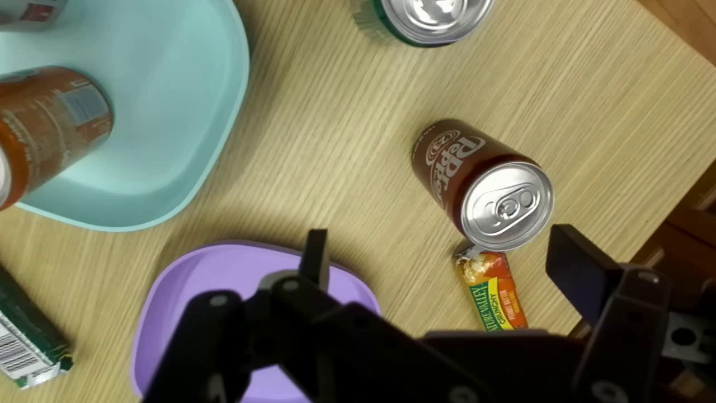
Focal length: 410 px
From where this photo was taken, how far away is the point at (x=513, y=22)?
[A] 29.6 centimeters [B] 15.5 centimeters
A
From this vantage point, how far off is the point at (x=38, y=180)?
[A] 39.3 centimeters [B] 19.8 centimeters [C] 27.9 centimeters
B
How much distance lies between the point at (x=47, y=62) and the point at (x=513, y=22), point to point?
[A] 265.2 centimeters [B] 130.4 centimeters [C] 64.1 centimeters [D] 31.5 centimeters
D
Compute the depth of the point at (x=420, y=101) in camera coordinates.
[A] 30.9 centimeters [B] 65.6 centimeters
A
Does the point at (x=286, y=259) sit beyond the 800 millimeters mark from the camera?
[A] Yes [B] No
B
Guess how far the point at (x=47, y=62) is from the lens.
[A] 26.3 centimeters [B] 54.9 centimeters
A
